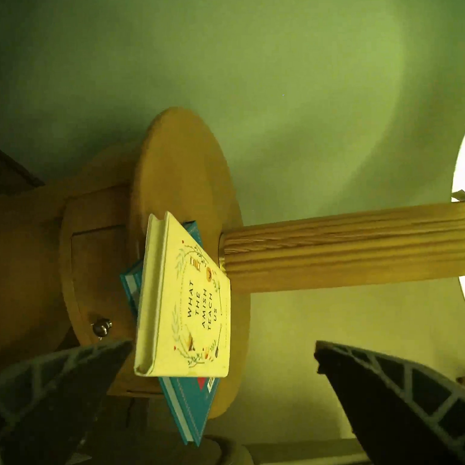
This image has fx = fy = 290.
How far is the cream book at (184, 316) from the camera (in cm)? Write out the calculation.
Actual size: about 12.9 cm
Edge pixels: (180, 376), (191, 236)
Size in the image = sqrt((191 - 180)^2 + (376 - 236)^2) = 140 px
Depth = focal length * actual size / size in the image = 290 * 12.9 / 140 = 26.7 cm
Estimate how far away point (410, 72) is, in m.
0.501
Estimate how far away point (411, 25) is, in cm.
40.8
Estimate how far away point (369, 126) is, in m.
0.651
